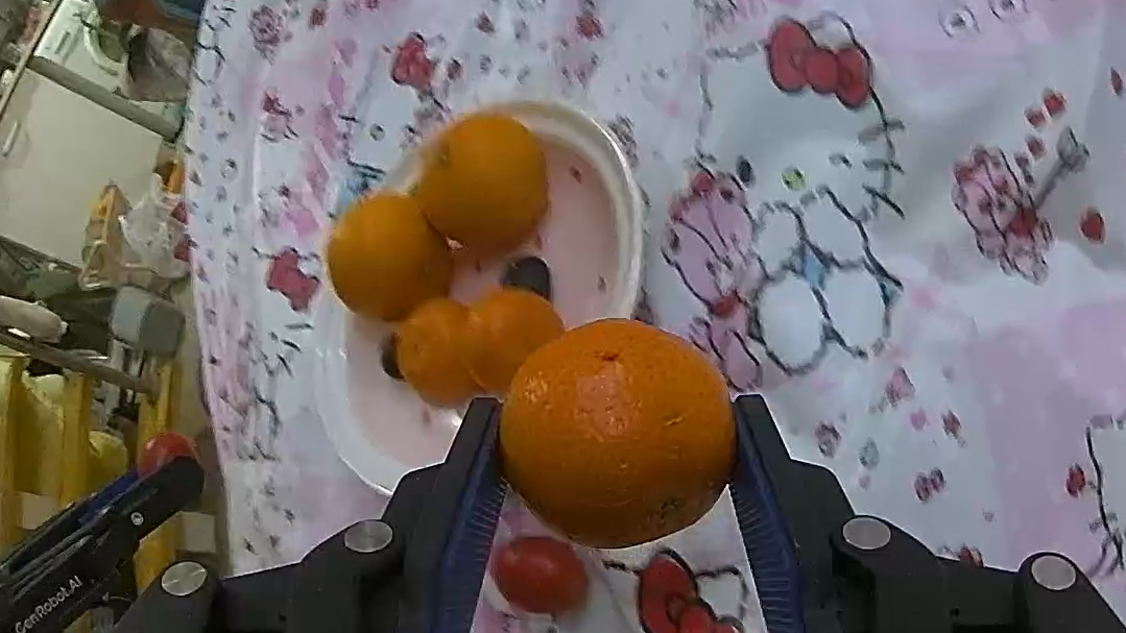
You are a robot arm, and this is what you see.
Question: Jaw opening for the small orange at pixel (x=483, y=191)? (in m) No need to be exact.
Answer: 0.06 m

